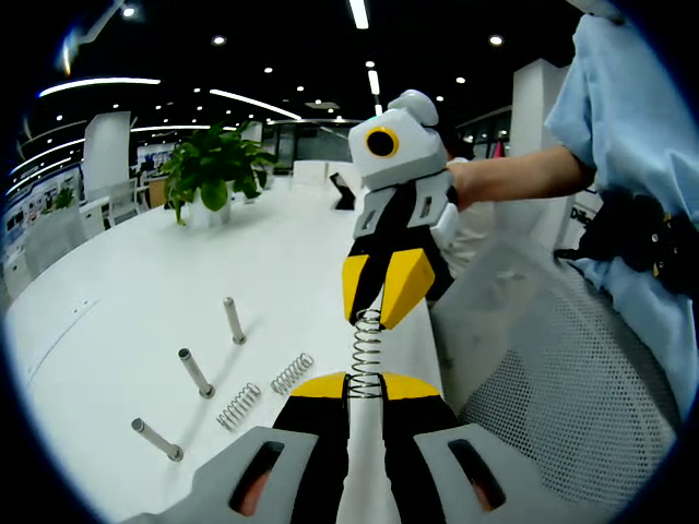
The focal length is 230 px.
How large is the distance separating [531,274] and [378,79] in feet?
16.420

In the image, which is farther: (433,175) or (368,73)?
(368,73)

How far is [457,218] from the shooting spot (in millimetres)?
159

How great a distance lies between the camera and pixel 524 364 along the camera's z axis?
0.564 ft

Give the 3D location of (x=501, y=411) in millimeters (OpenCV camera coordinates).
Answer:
(144, 147, 166)

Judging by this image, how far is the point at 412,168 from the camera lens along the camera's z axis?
17.9 centimetres

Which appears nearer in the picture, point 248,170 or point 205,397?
point 205,397

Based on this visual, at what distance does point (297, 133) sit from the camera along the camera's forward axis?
5.092m

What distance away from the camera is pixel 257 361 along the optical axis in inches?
8.56

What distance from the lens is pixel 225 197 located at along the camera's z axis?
1.655 ft

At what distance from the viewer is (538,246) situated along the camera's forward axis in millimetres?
204

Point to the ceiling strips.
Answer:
(357, 14)

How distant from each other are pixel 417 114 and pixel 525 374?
10.46 inches

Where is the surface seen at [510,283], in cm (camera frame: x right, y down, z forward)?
(17.5, 2.1, 22.6)

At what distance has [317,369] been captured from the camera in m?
0.222

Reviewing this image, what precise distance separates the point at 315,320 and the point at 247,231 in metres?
0.390

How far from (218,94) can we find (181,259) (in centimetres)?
581.6

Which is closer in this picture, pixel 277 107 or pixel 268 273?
pixel 268 273
